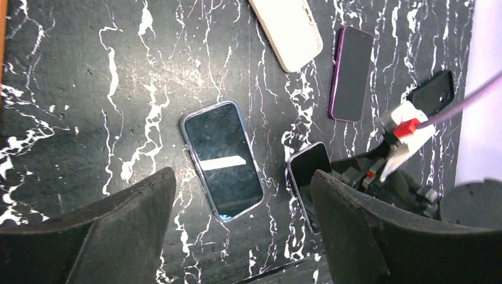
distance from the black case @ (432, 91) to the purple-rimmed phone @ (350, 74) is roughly 25 cm
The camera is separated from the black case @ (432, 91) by 53 cm.
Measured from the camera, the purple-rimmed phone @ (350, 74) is 41 cm away.
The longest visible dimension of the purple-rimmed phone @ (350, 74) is 15 cm.
